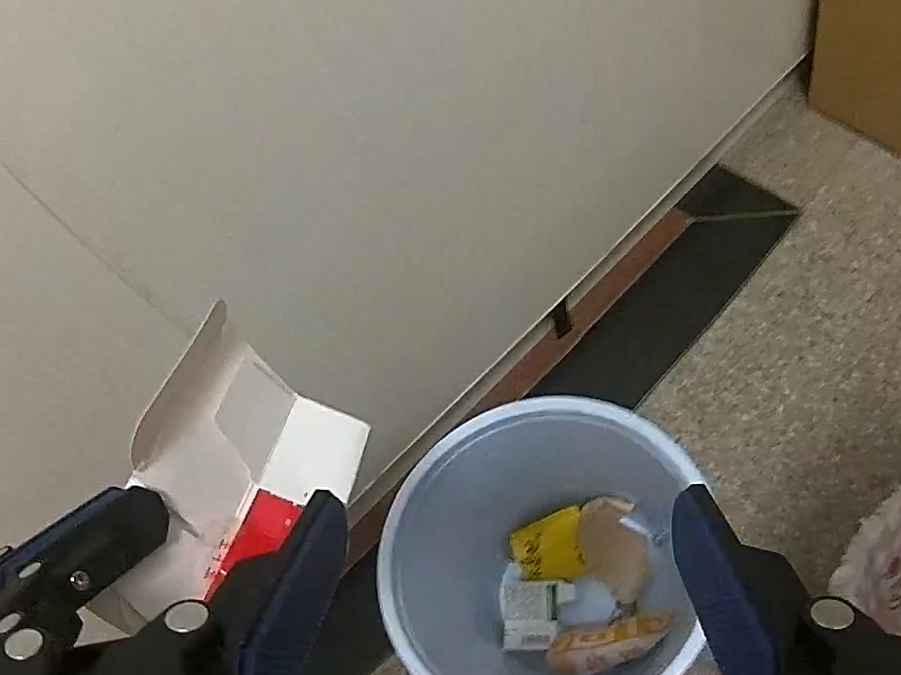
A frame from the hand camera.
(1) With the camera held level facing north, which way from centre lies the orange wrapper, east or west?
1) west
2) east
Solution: 2) east
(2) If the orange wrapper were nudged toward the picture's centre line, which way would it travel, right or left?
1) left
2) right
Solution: 1) left
